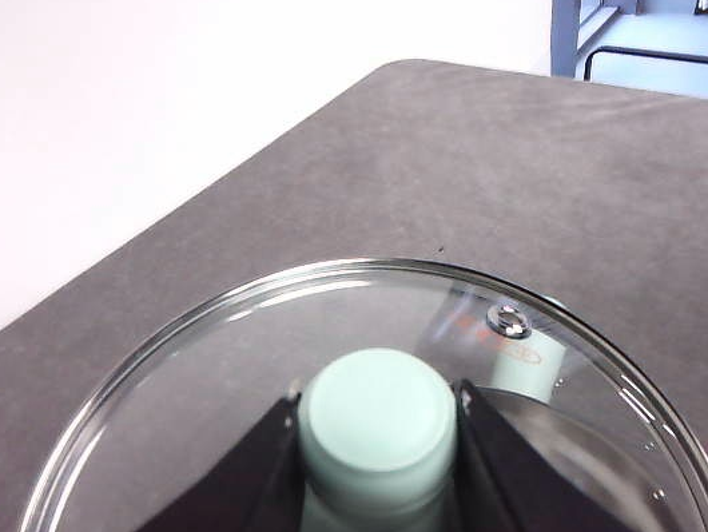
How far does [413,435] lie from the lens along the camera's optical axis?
4.05 inches

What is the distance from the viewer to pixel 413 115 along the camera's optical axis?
0.748m

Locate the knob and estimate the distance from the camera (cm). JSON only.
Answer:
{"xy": [378, 424], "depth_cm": 10.5}

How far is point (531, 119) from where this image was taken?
70.2cm

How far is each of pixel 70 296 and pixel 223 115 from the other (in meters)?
0.252

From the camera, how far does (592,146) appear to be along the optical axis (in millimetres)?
639

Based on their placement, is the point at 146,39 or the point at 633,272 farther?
the point at 146,39

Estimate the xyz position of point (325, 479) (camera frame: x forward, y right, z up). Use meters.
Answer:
(0.103, -0.005, -0.036)

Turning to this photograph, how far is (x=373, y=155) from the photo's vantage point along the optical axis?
689mm

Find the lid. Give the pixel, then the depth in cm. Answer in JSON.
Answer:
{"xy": [583, 381], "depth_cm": 16.4}

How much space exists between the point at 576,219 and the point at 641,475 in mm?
433

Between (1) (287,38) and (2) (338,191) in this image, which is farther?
(1) (287,38)

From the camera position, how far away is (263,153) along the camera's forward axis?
72.7 centimetres

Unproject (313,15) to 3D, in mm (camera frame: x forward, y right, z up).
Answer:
(748, -50, 308)

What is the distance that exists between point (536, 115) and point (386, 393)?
0.662 m

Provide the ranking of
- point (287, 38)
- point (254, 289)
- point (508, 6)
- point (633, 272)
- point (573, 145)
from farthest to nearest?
point (508, 6), point (287, 38), point (573, 145), point (633, 272), point (254, 289)

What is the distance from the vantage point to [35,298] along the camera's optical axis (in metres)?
0.563

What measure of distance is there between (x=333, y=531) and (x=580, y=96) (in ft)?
2.369

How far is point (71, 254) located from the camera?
580mm
